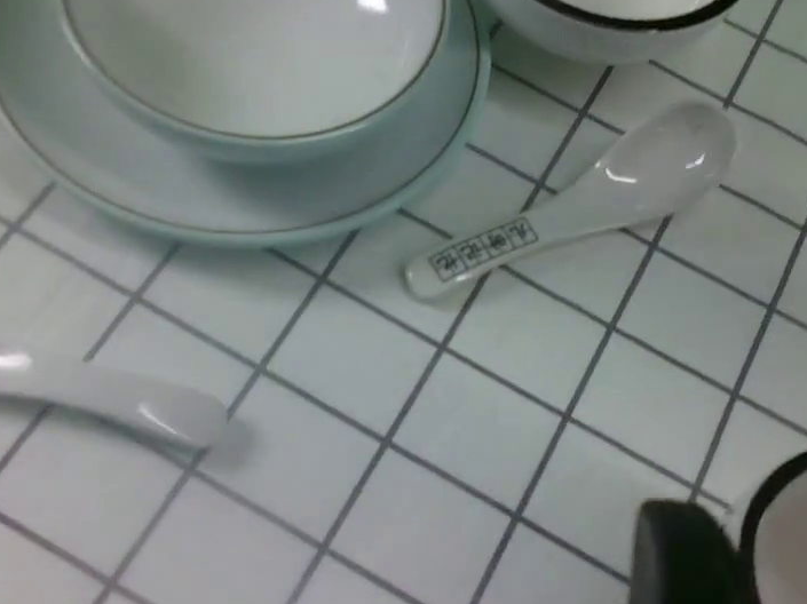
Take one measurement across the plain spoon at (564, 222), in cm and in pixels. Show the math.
Actual size: about 12.5 cm
Opposite edges: (433, 299), (732, 125)
Apparent size = sqrt((732 - 433)^2 + (299 - 125)^2) = 346 px
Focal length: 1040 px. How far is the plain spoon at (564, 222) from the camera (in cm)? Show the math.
Distance = focal length * actual size / apparent size = 1040 * 12.5 / 346 = 37.6 cm
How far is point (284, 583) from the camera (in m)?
0.308
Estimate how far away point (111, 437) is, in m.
0.319
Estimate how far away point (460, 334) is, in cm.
35.3
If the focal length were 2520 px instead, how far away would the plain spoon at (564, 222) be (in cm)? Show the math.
Distance = focal length * actual size / apparent size = 2520 * 12.5 / 346 = 91.0 cm
